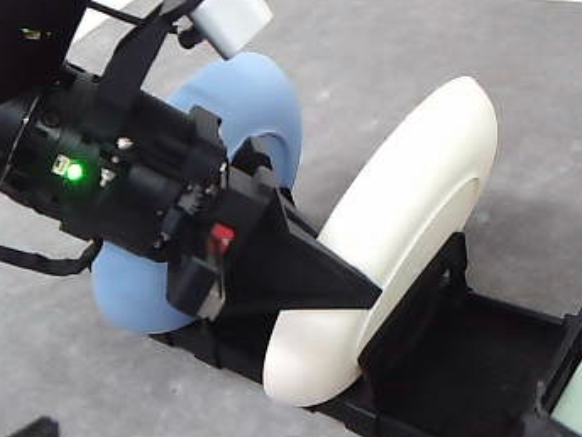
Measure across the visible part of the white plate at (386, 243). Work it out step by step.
Physical span ≈ 18.2 cm
Opposite edges: (275, 400), (484, 91)
Span in pixels = √((484 - 275)² + (400 - 91)²) = 373 px
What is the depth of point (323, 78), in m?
0.774
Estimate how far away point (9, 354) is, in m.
0.608
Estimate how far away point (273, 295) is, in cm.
34.7
